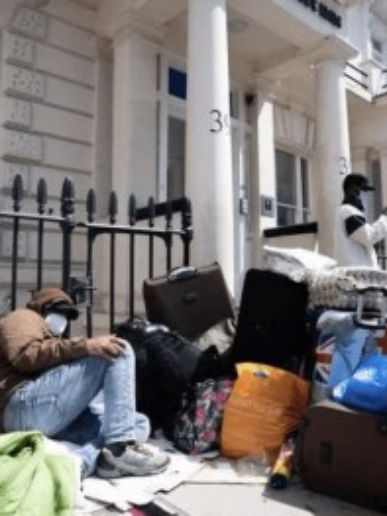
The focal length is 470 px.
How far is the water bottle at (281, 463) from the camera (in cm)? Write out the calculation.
Endpoints: (293, 437), (276, 490)
True size ≈ 29.9 cm
Apparent size = √((293 − 276)² + (490 − 437)²) = 56 px
Depth = focal length × true size / apparent size = 470 × 29.9 / 56 = 250.9 cm
